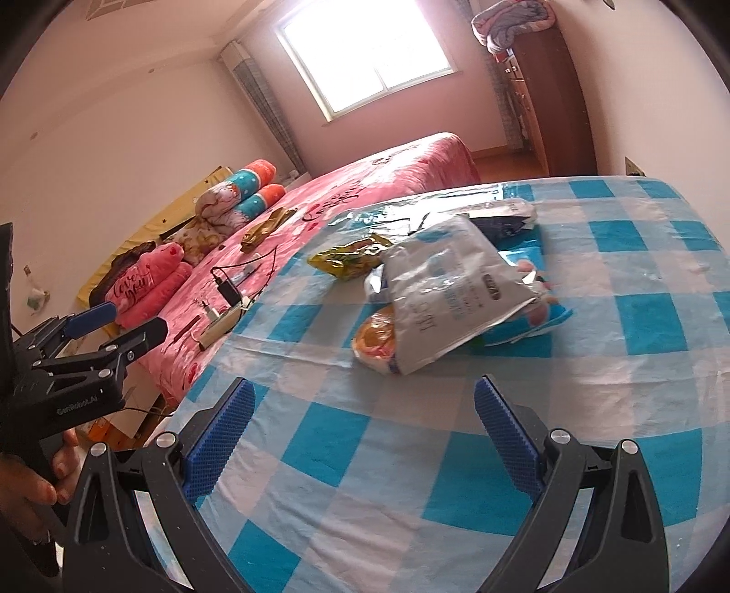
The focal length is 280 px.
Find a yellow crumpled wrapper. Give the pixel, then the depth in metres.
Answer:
(349, 260), 0.303 metres

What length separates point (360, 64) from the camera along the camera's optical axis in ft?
6.618

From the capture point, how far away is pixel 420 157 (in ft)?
3.506

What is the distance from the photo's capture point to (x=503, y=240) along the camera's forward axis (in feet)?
0.796

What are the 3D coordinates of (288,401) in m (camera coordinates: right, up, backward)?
(-0.067, -0.085, -0.222)

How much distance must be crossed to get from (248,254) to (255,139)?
236.1 centimetres

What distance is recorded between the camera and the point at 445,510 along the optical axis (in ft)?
0.373

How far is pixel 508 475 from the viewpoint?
0.113 m

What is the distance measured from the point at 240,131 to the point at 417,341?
3.355 m

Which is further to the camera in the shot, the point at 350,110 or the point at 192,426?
the point at 350,110

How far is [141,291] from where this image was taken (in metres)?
1.307

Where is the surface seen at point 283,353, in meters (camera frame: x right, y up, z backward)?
(-0.086, -0.053, -0.274)

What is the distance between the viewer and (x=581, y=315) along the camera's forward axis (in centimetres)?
15.8

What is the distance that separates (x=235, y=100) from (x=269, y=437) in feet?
11.782

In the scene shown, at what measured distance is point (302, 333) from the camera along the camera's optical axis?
0.942 feet

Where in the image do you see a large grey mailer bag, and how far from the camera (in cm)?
(451, 292), 17.2 cm

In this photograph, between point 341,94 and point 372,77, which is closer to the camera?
point 372,77

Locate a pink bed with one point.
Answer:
[365,182]

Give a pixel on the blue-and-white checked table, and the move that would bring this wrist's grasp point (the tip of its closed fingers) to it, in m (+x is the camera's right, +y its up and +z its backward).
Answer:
(365, 479), offset (-0.002, -0.071, -0.017)

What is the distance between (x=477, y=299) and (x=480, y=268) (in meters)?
0.024

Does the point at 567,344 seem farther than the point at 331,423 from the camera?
No

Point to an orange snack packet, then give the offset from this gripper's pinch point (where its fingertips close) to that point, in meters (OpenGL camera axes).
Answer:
(375, 339), offset (0.005, 0.008, -0.080)
